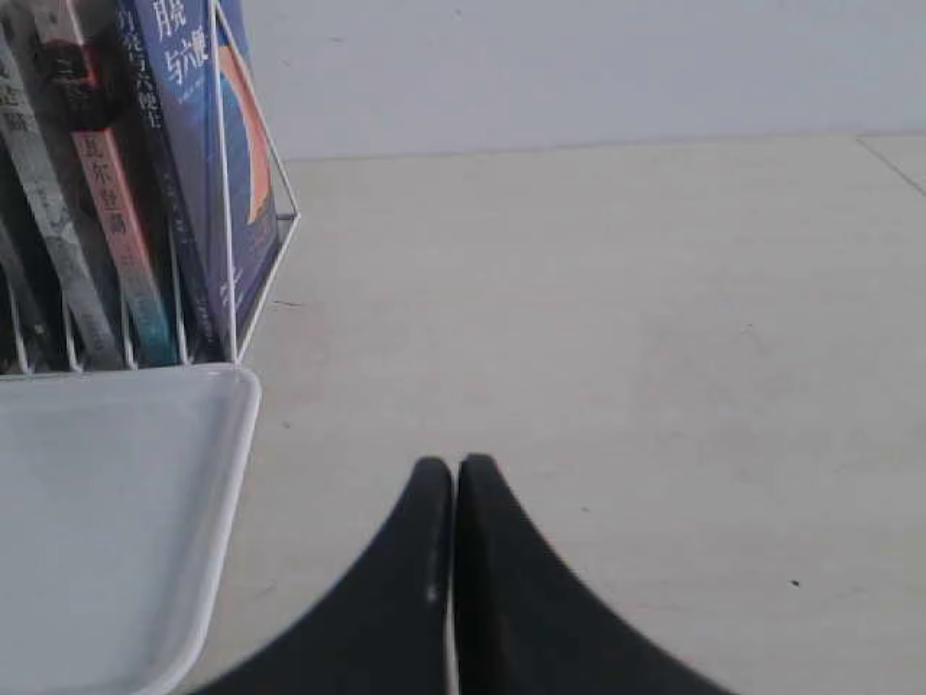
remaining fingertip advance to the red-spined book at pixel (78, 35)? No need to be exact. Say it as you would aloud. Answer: two hundred forty-one millimetres
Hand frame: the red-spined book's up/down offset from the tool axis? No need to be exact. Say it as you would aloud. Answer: up seventy-eight millimetres
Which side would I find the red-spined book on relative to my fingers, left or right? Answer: left
